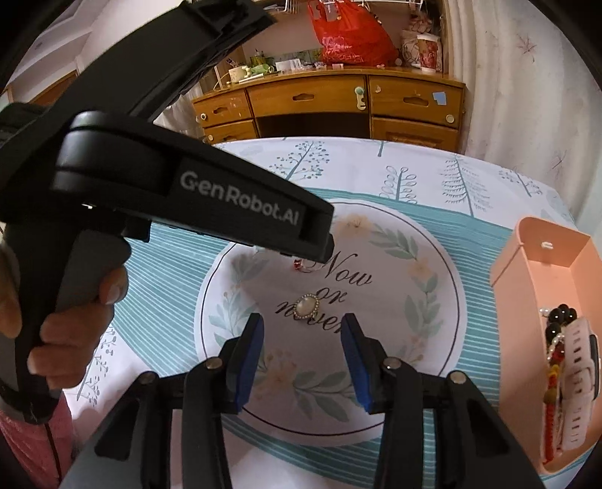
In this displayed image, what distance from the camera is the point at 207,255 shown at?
0.206 m

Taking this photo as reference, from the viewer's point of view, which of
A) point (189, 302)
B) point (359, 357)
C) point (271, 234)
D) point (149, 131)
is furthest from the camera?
point (189, 302)

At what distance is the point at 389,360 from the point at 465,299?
0.329 ft

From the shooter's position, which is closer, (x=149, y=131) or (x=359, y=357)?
(x=149, y=131)

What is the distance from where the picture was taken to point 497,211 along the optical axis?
0.177m

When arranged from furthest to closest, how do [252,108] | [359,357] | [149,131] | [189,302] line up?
[252,108]
[189,302]
[359,357]
[149,131]

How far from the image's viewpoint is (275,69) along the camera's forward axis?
2.889ft

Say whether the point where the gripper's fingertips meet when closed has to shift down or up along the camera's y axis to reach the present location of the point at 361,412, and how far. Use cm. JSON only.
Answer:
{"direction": "down", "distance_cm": 5.0}

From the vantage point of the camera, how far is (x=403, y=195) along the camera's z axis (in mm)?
212

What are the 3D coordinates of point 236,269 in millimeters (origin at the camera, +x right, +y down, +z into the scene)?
(-55, 9, 188)

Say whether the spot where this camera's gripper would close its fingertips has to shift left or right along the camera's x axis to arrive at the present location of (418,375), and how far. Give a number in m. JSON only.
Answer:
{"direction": "right", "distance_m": 0.041}

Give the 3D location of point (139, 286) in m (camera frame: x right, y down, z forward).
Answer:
(-0.172, 0.029, 0.198)

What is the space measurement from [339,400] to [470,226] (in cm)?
18.5

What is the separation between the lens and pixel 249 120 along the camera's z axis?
2.874ft

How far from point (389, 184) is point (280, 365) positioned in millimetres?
205

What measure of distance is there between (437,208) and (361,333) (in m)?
0.163

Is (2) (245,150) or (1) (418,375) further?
(2) (245,150)

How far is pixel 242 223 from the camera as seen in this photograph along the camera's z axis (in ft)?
0.188

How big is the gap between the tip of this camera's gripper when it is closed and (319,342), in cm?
2.1

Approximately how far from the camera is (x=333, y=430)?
0.101 m

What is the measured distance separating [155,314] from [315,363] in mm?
147

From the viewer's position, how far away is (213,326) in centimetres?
15.7

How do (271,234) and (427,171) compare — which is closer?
(271,234)

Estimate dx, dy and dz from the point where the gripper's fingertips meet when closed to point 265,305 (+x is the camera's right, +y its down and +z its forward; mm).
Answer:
(-28, -3, 32)

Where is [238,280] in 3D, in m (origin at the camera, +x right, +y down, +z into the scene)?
(-0.051, 0.017, 0.180)

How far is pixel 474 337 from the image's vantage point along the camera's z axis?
0.377ft

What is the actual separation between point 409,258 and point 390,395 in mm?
122
